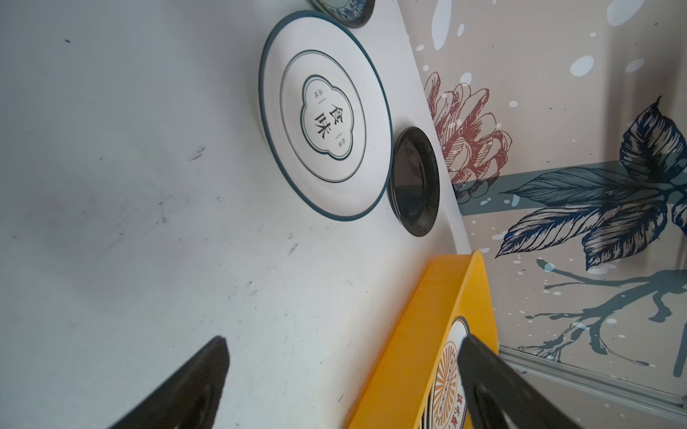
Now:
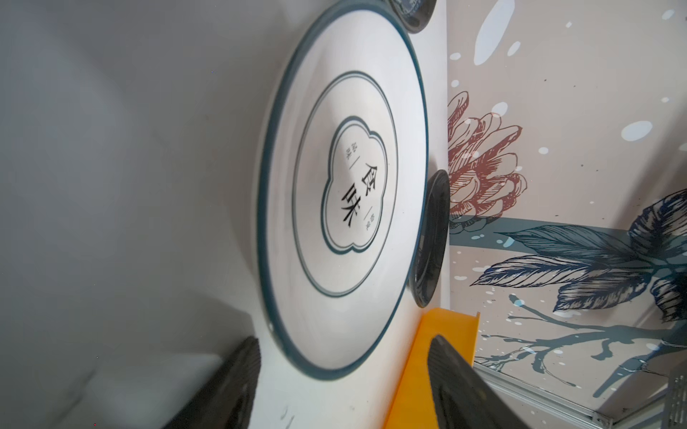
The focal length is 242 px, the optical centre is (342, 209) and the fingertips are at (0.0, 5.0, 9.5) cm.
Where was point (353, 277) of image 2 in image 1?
[333, 173]
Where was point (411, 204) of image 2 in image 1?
[380, 143]
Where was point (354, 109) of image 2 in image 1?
[316, 71]
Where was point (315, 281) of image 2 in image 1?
[301, 160]
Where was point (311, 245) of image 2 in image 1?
[296, 136]
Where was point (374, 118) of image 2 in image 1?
[334, 78]
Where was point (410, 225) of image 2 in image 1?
[381, 157]
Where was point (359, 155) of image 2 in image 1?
[325, 97]
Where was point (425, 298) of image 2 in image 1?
[418, 227]
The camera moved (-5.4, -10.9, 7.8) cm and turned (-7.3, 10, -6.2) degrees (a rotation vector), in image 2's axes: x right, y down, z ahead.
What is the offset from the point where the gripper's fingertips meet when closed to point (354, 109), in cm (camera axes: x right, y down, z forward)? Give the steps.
In image 1: (316, 71)
Lens distortion: small, but non-square pixels can throw off triangulation
Depth ≈ 13.7 cm
Right of the camera ≈ 0.7 cm
Down from the camera ≈ -5.3 cm
From the fingertips = (right, down, depth) - fingertips = (0.7, -5.3, 13.7) - (0.0, 5.0, 9.5) = (0.7, -10.3, 4.2) cm
Between the fingers? no
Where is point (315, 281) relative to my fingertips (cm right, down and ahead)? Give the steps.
In image 1: (301, 160)
Lens distortion: small
Corrected for the turn = (301, 160) rotated by (7.3, -10, 6.2) degrees = (261, 117)
Parallax in y = 117 - 281 = -164 px
Pixels from centre = 117 - 209 = -92 px
Depth = (focal length × move down - pixels from centre × move ahead) / parallax = (242 × (-10.9) - (-92) × 7.8) / (-164) = (-2637.8 - (-717.6)) / (-164) = -1920.2 / (-164) = 11.7 cm
Right of the camera ≈ -1.3 cm
Down from the camera ≈ 3.2 cm
From the fingertips = (right, down, depth) - fingertips = (-1.3, 3.2, 11.7) - (0.0, 5.0, 9.5) = (-1.3, -1.8, 2.2) cm
Between the fingers? no
